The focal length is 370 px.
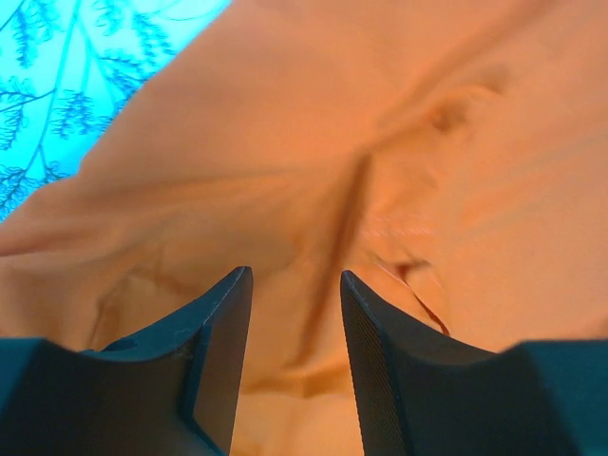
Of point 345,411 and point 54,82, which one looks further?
point 345,411

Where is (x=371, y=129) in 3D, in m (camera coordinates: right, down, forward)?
(0.033, -0.044, 0.162)

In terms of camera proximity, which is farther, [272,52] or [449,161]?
[449,161]

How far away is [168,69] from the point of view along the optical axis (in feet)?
0.445

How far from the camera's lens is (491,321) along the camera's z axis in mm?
233

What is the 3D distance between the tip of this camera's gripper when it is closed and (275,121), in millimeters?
63

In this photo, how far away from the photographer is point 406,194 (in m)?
0.179

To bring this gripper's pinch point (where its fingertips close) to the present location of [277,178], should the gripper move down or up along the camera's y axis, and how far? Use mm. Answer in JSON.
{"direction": "up", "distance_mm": 40}

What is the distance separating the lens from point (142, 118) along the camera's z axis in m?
0.134

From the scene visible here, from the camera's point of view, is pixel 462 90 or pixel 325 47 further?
pixel 462 90

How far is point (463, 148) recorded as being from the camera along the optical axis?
0.178 meters

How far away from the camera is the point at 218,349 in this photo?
0.285 ft

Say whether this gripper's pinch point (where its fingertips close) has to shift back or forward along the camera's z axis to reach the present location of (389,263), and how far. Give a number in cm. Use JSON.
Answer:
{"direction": "forward", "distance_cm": 4.4}

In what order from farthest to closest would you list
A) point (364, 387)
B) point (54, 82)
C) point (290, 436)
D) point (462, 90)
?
1. point (290, 436)
2. point (462, 90)
3. point (54, 82)
4. point (364, 387)

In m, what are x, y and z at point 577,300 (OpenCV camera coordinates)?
(0.188, 0.046, 0.247)

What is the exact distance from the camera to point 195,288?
163 mm

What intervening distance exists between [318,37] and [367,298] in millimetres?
101

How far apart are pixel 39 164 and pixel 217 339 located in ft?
0.350

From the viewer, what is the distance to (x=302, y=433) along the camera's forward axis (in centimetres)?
22.8

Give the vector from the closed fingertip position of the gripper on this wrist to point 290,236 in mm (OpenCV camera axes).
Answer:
(-2, -16, 21)

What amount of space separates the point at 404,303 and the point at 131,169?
0.506 feet

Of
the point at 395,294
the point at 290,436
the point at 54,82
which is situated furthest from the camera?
the point at 290,436

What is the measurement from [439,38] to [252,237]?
0.379ft

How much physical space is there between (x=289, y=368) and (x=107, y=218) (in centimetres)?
12.4

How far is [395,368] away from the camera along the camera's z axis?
0.205 ft

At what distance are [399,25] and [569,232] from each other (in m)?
0.163

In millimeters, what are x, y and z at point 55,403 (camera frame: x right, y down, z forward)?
(-23, 16, 35)
